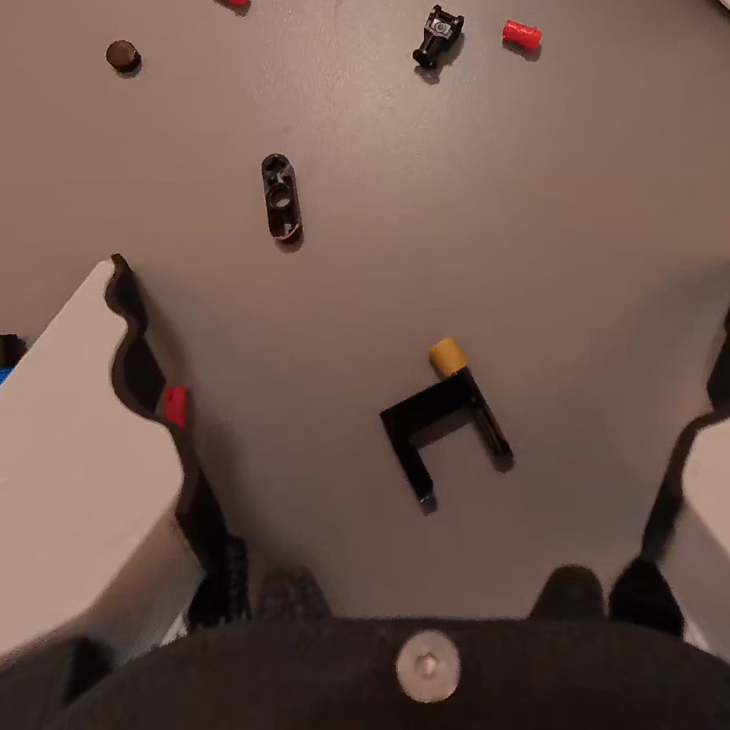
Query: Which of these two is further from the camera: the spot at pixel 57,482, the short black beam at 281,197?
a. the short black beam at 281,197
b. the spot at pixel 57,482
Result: a
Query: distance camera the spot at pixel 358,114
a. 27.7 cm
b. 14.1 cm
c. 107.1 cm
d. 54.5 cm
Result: b
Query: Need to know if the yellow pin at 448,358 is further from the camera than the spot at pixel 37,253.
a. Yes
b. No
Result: b
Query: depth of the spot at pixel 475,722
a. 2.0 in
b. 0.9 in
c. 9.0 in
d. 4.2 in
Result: a
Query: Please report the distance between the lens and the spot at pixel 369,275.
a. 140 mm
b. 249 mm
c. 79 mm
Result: a
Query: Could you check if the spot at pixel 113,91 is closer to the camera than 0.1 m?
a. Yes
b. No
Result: b
